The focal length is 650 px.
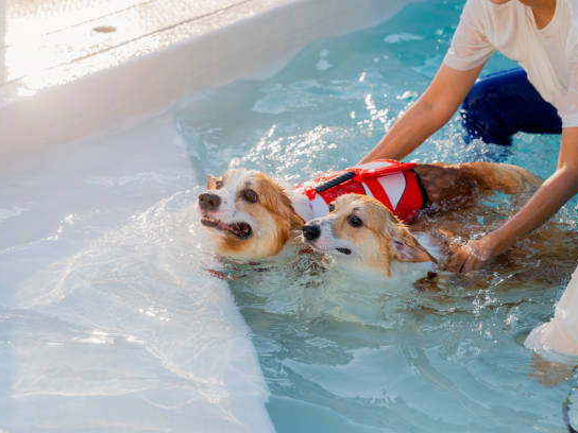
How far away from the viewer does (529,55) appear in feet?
9.44

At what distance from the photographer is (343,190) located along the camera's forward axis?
2.97m

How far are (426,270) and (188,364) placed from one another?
3.37 feet

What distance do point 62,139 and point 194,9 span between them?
4.91 feet

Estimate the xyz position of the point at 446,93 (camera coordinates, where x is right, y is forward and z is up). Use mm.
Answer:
(786, 3274, 612)

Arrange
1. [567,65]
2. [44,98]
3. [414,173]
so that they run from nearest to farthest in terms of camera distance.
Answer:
[567,65] < [414,173] < [44,98]

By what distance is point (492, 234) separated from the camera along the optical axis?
8.59 ft

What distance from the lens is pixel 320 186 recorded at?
306 cm

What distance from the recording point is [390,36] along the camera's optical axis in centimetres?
561

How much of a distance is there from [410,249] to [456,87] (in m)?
1.05

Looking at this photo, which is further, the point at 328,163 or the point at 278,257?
the point at 328,163

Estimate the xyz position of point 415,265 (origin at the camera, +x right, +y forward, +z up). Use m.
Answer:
(0.52, 2.69, -0.20)

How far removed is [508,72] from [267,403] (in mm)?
2509

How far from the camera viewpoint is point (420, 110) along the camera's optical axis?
3321mm

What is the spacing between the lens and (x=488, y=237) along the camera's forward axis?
8.61 feet

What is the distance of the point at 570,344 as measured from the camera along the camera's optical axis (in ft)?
6.24

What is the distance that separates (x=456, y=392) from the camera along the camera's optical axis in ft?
7.84

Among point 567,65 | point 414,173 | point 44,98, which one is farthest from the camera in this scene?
point 44,98

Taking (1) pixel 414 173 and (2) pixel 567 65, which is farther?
(1) pixel 414 173

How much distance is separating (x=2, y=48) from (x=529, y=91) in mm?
3250

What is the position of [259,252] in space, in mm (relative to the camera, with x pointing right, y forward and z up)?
(-131, 2924, -159)

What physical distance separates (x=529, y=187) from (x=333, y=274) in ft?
3.41

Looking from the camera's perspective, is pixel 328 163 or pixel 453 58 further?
pixel 328 163
